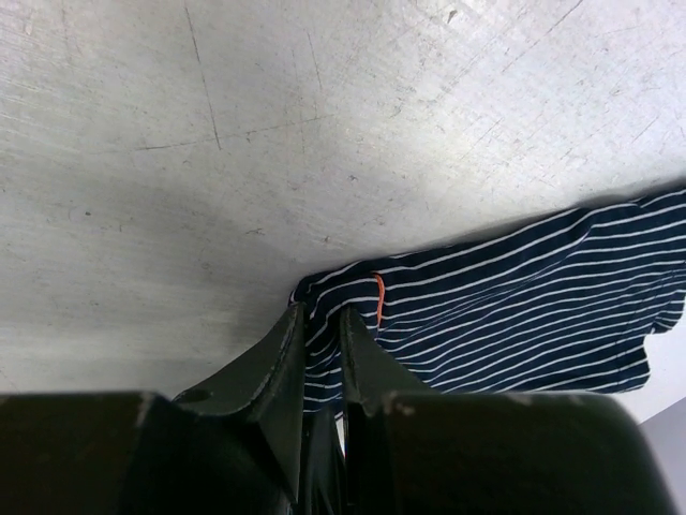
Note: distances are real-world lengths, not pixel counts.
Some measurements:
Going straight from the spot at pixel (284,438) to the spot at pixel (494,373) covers 7.0 inches.
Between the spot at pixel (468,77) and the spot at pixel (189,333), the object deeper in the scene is the spot at pixel (189,333).
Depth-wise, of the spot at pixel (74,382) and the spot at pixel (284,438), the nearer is the spot at pixel (284,438).
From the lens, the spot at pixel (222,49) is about 3.7 inches away.
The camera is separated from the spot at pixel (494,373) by 9.2 inches.
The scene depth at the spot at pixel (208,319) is 6.1 inches.
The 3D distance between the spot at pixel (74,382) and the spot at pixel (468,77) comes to 6.7 inches.
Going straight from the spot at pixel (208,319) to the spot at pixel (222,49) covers 3.7 inches.
